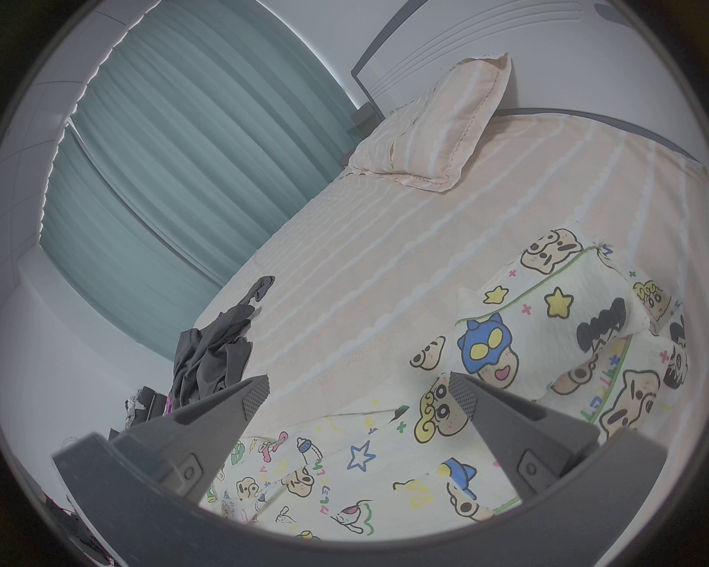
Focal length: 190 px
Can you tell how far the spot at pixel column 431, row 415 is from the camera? approx. 113 mm
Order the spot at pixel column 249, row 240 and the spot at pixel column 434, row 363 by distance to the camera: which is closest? the spot at pixel column 434, row 363
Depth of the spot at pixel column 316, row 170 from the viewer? approx. 1264 mm
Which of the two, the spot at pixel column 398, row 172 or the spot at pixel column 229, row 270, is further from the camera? the spot at pixel column 229, row 270
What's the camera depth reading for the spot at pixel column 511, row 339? approx. 102 mm
